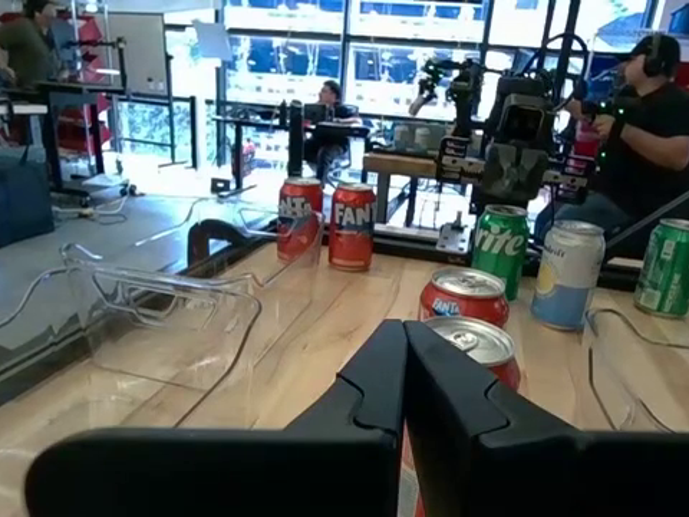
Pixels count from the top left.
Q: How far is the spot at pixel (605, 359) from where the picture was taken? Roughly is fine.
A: 42 cm
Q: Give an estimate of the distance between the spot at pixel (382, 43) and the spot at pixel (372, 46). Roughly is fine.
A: 7 cm
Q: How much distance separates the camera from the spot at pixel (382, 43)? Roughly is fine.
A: 325 cm
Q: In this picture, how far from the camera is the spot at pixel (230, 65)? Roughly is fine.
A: 353 cm
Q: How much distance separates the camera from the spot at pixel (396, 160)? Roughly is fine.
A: 61 cm
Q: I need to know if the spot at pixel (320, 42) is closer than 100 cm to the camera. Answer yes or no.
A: No
